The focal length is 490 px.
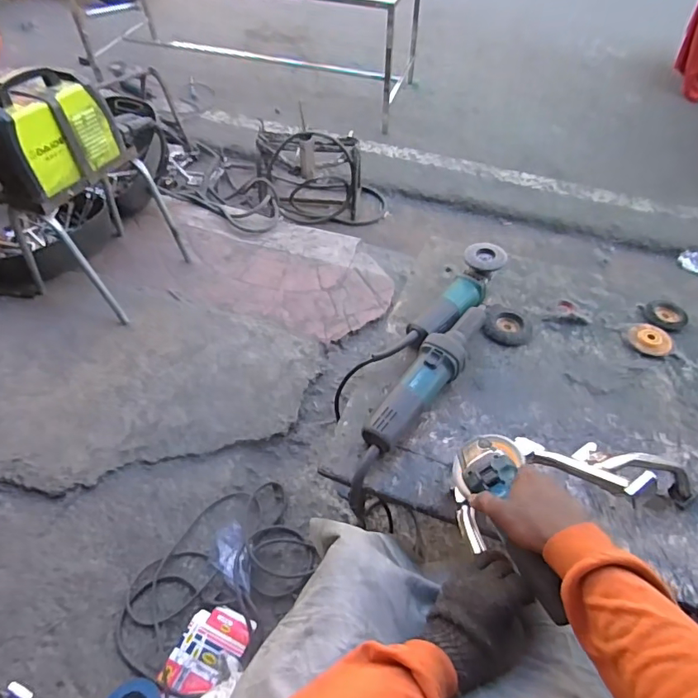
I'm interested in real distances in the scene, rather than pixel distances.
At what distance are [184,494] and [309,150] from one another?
1.24 meters

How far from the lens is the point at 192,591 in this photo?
1.01 metres

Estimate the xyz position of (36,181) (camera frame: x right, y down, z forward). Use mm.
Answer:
(-732, -390, 1214)

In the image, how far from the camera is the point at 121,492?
1.16 metres

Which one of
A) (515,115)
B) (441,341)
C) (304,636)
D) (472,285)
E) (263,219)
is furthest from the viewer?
(515,115)

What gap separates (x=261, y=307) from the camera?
4.938 ft

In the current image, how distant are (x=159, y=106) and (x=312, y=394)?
166.6 centimetres

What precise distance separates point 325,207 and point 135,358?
103.0cm

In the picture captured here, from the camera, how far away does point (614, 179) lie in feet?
7.07

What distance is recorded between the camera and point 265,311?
150.1 centimetres

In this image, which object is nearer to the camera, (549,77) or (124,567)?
(124,567)

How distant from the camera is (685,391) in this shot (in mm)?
873

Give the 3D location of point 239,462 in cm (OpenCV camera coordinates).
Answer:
(-27.1, 28.2, 121.1)

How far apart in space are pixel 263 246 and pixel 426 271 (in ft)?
2.63

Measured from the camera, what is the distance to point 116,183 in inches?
64.29

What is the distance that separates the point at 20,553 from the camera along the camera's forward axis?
1.08 metres

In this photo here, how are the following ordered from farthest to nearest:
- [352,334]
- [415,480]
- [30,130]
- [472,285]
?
[352,334] > [30,130] > [472,285] > [415,480]

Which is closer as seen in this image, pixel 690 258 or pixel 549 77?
pixel 690 258

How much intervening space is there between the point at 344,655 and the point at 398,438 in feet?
1.14

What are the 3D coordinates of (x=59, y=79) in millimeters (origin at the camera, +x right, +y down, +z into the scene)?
(-668, -619, 1213)

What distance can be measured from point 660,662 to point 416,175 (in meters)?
2.06

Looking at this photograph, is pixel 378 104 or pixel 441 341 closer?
pixel 441 341

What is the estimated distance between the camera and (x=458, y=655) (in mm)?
493
